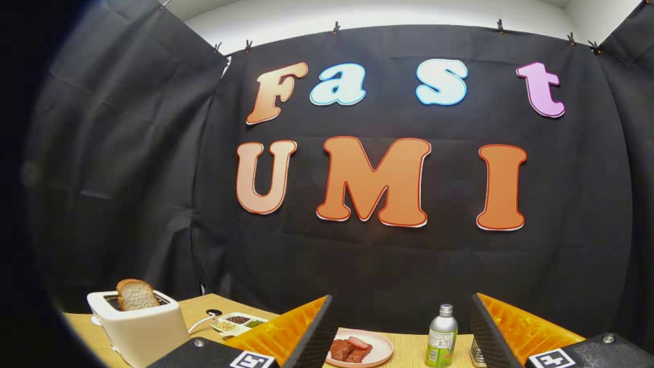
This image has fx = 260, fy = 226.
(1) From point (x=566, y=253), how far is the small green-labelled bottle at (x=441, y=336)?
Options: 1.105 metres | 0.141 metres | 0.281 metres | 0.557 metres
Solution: 0.557 metres
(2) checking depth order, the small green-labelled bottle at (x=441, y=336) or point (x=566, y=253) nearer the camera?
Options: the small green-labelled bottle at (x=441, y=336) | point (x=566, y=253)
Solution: the small green-labelled bottle at (x=441, y=336)
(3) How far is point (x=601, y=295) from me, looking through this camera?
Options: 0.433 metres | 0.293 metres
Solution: 0.433 metres
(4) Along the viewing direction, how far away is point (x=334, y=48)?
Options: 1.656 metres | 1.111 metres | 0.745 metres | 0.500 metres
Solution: 1.111 metres
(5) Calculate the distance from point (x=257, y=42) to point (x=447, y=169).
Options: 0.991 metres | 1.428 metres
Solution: 1.428 metres
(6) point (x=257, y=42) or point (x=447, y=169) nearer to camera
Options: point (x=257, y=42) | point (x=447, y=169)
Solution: point (x=447, y=169)
